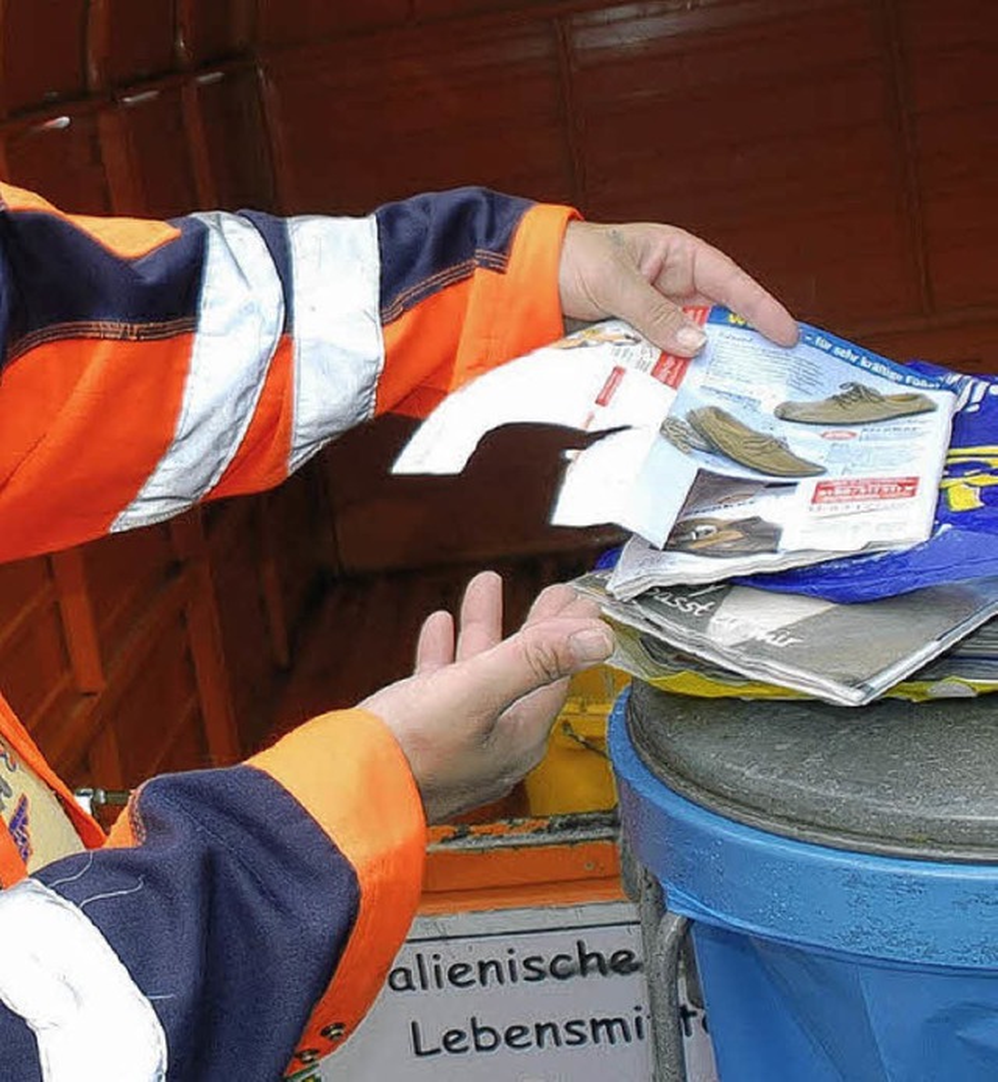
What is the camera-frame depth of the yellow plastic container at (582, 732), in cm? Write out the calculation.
Edges: (587, 671), (573, 814)
Real span across the line of sight ≈ 20.7 cm
Apparent span = √((587 - 573)² + (814 - 671)²) = 144 px
Focal length ≈ 1710 px
Depth = focal length · real span / apparent span = 1710 · 20.7 / 144 = 245.8 cm
